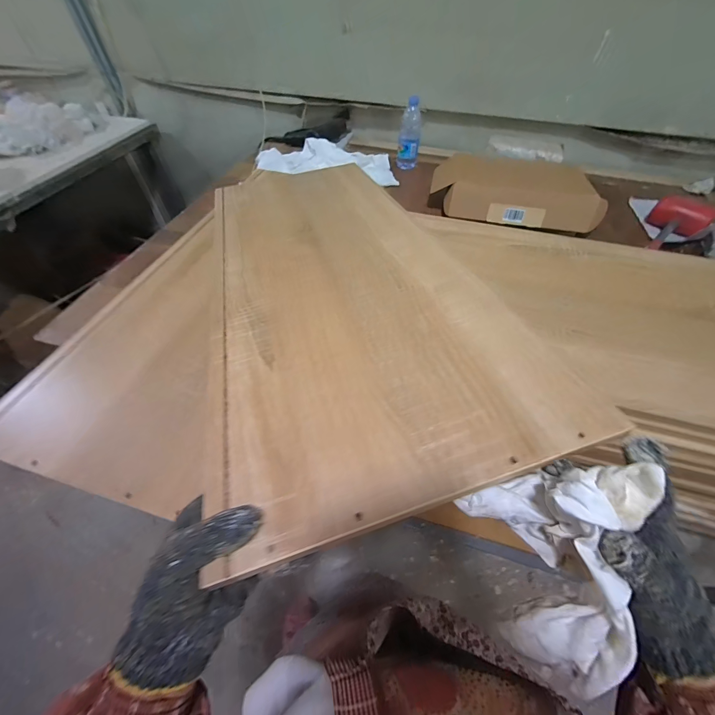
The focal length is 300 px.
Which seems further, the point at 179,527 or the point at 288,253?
the point at 288,253

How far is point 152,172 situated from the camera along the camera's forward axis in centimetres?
167.8

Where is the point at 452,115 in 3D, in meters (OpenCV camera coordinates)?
(0.390, -0.999, 1.242)

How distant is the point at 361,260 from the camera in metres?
0.46

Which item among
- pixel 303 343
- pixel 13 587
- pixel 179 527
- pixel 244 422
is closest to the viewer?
pixel 179 527

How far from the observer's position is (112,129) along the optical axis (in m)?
1.33

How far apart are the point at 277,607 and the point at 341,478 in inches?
43.94

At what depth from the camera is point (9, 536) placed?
1.15m

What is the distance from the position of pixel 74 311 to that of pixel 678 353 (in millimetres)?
1092

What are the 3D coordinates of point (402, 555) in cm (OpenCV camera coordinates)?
(16.7, 74.0, 112.3)

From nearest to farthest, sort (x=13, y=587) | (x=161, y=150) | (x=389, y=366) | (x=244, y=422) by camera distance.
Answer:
(x=244, y=422) < (x=389, y=366) < (x=13, y=587) < (x=161, y=150)

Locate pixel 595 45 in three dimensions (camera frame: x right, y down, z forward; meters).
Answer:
(0.715, -0.938, 0.903)

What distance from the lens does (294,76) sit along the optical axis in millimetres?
1250

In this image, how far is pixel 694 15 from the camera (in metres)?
1.09

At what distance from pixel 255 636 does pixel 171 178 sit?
7.123 feet

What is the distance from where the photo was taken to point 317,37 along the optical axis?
1.11 meters

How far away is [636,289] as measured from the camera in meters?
0.46

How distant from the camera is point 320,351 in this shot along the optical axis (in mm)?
335

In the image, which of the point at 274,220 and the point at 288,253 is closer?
the point at 288,253

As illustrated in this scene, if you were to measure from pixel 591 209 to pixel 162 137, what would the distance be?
1.92m

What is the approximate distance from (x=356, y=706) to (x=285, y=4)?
1.72 m

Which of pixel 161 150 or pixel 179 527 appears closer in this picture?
pixel 179 527

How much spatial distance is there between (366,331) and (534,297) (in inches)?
10.89
